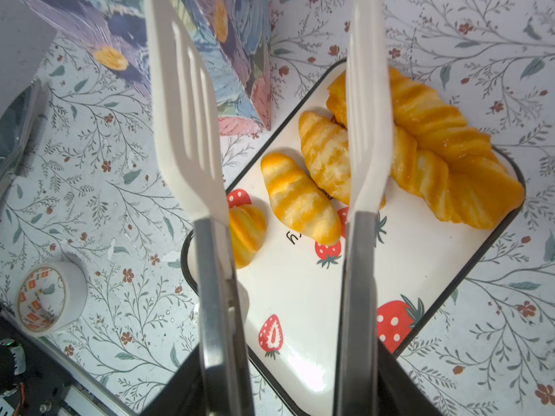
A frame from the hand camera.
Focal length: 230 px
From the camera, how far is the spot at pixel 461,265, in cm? approximately 24.9 centimetres
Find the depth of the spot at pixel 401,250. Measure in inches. approximately 10.5 inches
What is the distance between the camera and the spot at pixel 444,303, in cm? approximately 25.3 centimetres
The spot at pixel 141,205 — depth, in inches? approximately 14.1 inches
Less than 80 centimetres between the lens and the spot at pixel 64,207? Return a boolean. true
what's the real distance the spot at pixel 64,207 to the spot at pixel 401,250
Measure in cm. approximately 50.2 centimetres
